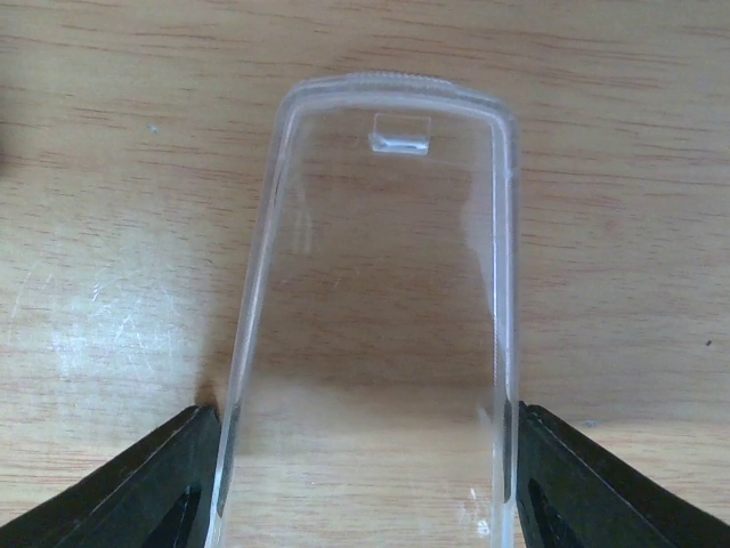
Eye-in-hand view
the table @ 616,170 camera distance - 8.1cm.
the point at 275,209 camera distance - 8.1cm.
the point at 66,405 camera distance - 9.3cm.
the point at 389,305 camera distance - 8.8cm.
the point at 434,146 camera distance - 7.8cm.
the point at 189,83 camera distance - 7.3cm.
